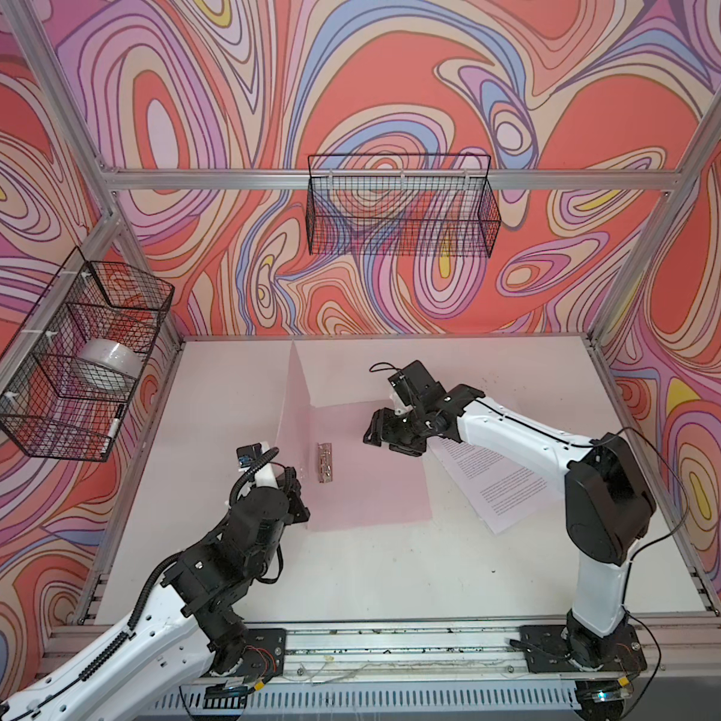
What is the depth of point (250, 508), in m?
0.556
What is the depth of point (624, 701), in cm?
70.6
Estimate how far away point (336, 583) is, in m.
0.820
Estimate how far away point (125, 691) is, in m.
0.533
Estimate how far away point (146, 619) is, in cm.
49.6
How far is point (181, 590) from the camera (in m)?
0.522
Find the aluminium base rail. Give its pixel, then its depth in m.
(465, 666), 0.735 m
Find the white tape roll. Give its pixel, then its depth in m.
(103, 362), 0.721 m
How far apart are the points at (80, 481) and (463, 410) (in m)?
0.752
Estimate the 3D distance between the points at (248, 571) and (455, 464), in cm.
54.6
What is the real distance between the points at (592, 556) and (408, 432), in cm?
33.5
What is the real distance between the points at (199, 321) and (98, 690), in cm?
94.1
